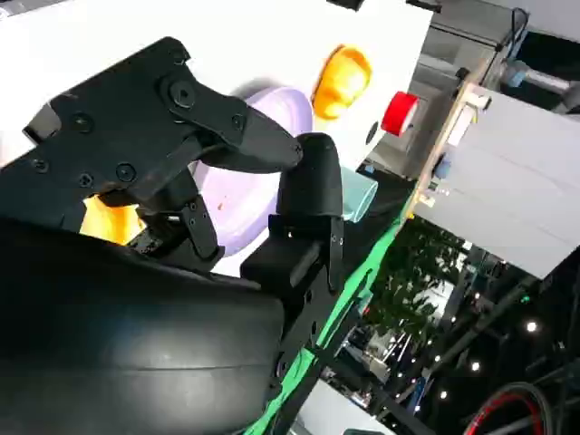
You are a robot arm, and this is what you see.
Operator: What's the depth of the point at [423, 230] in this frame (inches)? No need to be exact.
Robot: 154 in
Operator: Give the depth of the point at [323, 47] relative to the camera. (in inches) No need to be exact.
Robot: 16 in
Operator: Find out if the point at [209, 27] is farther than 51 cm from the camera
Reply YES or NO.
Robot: NO
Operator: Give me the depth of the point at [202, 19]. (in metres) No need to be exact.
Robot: 0.24 m
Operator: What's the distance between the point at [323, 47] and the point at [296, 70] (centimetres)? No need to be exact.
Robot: 5 cm
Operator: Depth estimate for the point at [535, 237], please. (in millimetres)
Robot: 2348 mm
